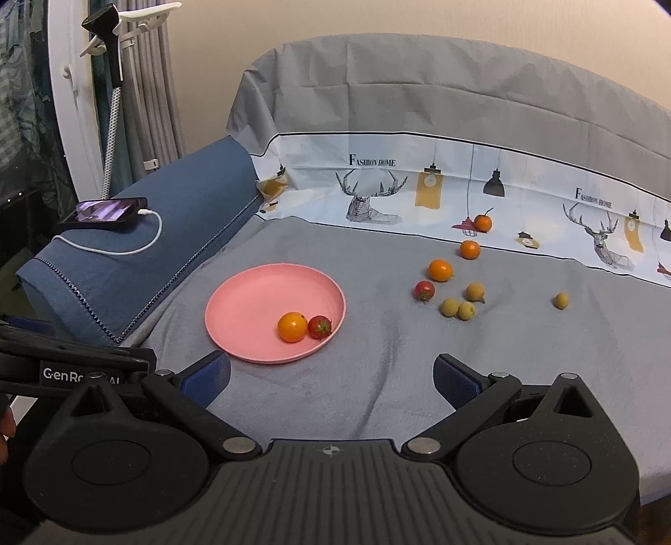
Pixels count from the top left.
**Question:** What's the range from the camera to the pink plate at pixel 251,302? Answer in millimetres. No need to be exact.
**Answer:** 462mm

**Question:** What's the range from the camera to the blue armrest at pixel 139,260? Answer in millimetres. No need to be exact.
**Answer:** 386mm

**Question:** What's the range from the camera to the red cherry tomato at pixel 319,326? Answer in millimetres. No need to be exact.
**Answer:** 396mm

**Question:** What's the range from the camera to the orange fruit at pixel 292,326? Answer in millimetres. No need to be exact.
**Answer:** 392mm

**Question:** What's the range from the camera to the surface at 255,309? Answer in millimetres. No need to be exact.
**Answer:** 452mm

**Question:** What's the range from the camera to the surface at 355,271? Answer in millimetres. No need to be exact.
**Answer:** 538mm

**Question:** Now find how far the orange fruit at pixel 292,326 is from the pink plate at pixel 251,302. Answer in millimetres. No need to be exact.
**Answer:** 103mm

